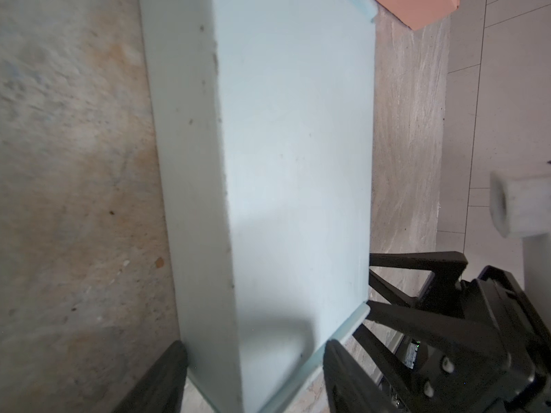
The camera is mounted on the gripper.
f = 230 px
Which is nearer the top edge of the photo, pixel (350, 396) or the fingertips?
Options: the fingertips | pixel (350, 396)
the fingertips
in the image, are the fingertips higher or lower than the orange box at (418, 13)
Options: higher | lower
lower
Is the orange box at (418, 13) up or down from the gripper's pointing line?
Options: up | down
up
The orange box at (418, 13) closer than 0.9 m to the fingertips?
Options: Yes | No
Yes
